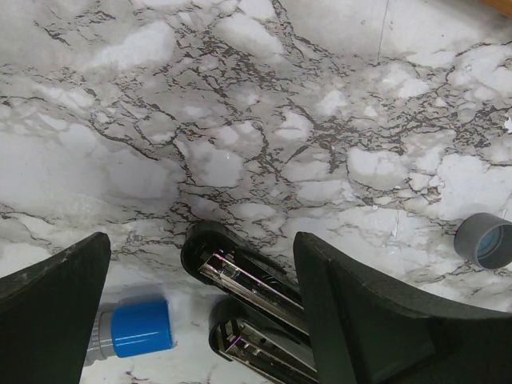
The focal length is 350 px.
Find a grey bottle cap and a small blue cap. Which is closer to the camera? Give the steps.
Grey bottle cap: pixel (489, 238), depth ~ 22.1 cm
Small blue cap: pixel (140, 320), depth ~ 18.8 cm
Depths: 18.8 < 22.1
Closer: small blue cap
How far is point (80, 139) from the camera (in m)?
0.176
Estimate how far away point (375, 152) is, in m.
0.197
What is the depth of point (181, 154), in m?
0.184
